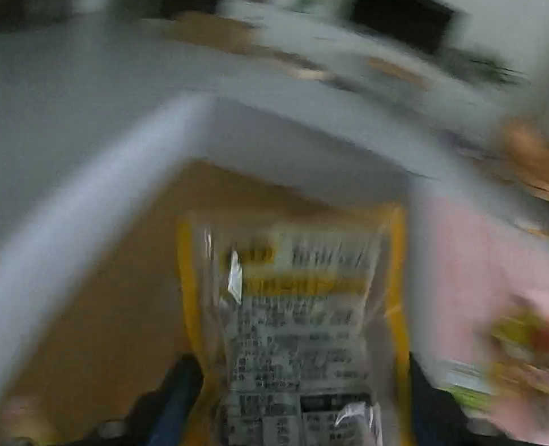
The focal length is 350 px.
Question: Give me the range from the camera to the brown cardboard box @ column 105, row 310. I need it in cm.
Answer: That's 29.1 centimetres.

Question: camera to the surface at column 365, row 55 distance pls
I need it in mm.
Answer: It's roughly 2514 millimetres from the lens.

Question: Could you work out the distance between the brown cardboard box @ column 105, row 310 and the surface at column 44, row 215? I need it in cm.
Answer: Estimated: 10.6 centimetres.

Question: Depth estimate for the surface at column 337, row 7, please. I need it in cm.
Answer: Roughly 250.8 centimetres from the viewpoint.

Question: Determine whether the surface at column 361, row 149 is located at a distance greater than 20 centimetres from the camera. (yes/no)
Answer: yes

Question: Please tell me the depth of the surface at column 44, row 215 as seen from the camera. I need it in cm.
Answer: 24.5 centimetres from the camera.

